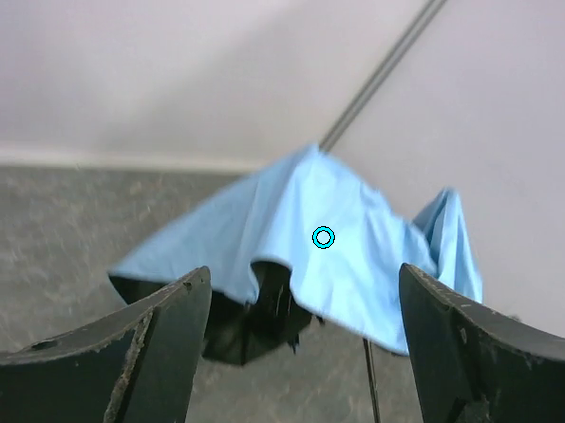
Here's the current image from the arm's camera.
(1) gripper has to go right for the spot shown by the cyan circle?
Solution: yes
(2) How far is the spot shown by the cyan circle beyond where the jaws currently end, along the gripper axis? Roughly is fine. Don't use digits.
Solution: ten centimetres
